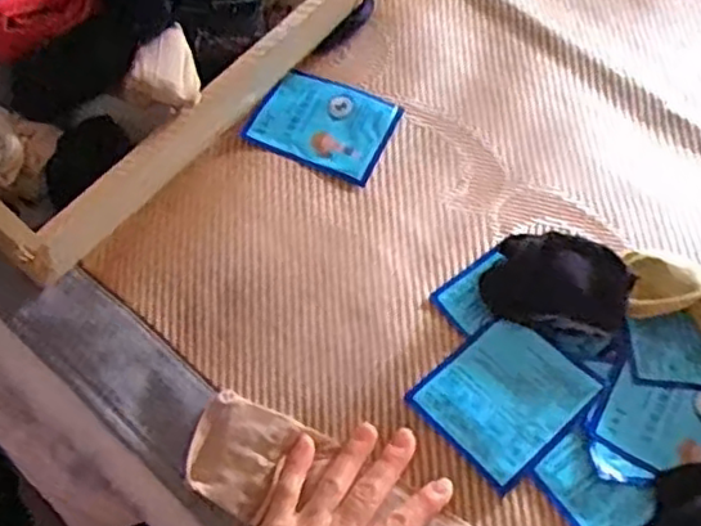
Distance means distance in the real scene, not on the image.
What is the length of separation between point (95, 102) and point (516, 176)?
33.3cm

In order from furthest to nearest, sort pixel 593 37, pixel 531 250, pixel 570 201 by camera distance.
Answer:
pixel 593 37 > pixel 570 201 > pixel 531 250

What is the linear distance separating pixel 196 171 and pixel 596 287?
309mm

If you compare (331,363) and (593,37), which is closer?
(331,363)

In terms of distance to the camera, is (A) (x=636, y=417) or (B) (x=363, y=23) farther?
(B) (x=363, y=23)

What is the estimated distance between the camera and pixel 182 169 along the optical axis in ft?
2.00

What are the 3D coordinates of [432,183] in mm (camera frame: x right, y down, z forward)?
(62, -62, 633)

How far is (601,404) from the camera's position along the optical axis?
0.56 meters

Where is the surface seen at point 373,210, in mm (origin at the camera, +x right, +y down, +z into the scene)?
(16, -40, 615)

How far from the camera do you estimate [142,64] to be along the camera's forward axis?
20.72 inches

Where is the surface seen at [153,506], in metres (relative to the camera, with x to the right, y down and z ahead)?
(-0.135, 0.167, 0.517)

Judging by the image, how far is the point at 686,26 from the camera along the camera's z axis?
2.492 ft

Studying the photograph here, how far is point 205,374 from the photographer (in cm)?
53.9

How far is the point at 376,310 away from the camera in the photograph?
0.57 m

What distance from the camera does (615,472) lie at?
0.53m

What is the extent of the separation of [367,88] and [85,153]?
9.51 inches

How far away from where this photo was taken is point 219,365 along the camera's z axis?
1.782 ft

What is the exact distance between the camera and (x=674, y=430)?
553 mm

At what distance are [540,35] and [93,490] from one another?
22.08 inches

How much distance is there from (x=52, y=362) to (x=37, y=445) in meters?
0.14

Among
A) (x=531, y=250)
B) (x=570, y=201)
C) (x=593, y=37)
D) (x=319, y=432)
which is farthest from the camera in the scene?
(x=593, y=37)

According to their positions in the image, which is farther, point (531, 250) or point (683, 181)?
point (683, 181)

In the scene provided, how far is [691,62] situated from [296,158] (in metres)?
0.37
